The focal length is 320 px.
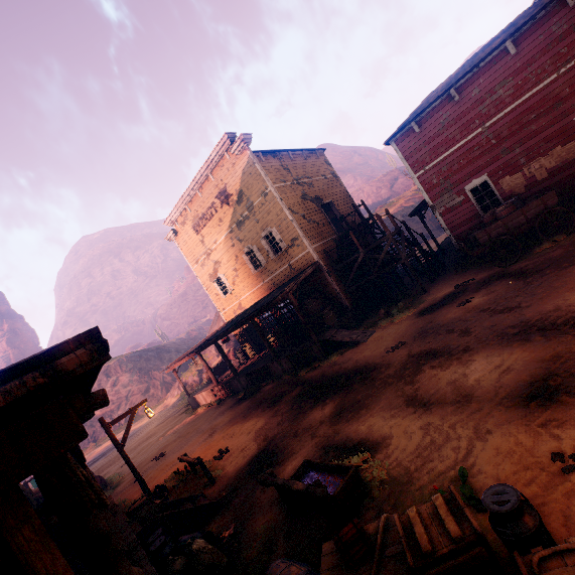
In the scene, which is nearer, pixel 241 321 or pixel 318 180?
pixel 241 321

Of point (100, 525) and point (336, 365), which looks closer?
point (100, 525)

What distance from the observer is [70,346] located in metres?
1.24

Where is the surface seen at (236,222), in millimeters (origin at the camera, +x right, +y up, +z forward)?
(-3208, 4066, 20252)

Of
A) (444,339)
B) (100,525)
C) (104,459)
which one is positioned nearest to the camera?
(100,525)

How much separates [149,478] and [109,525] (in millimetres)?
10134

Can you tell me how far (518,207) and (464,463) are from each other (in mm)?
11393

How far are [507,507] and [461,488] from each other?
129 cm

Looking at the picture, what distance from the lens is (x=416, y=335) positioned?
10.9 meters

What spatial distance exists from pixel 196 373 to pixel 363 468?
1402 inches

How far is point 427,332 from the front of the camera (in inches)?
418

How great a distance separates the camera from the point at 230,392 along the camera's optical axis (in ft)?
66.4

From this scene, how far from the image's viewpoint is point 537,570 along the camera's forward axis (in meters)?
2.49

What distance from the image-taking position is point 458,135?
46.0 feet

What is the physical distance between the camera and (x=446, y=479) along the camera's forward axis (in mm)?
4598

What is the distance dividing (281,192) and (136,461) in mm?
17534

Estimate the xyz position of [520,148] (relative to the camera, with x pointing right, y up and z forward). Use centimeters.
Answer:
(923, 550, 1304)

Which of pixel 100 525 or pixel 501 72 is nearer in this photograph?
pixel 100 525

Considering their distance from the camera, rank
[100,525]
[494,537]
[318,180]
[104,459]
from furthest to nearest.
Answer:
[104,459] > [318,180] > [494,537] > [100,525]

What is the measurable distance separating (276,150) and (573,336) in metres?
17.1

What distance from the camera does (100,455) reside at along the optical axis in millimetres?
31035

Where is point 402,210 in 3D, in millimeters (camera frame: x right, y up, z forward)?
(14731, 9763, 41780)

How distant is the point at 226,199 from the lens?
20.1 m
